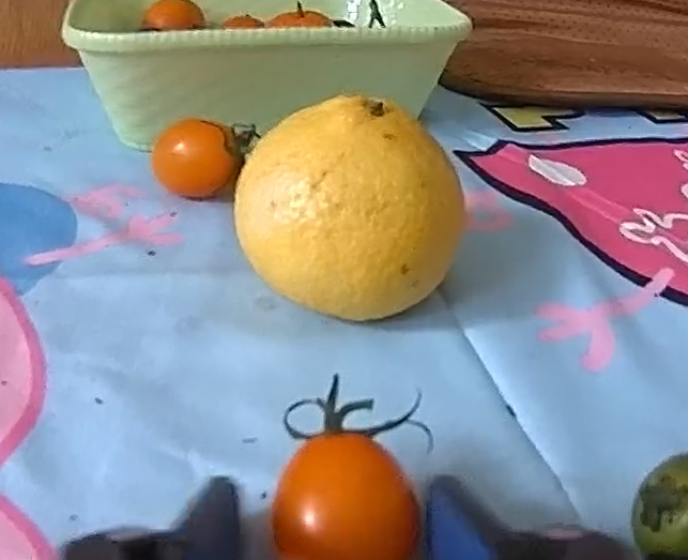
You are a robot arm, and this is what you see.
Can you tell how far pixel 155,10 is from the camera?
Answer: Roughly 0.397 meters from the viewpoint.
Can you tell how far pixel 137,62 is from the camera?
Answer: Roughly 0.285 meters from the viewpoint.
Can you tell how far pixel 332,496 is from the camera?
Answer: Roughly 0.141 meters from the viewpoint.
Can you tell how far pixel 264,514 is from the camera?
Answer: Roughly 0.168 meters from the viewpoint.
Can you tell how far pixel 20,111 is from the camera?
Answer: Roughly 0.350 meters from the viewpoint.
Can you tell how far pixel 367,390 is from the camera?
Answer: Roughly 0.203 meters from the viewpoint.
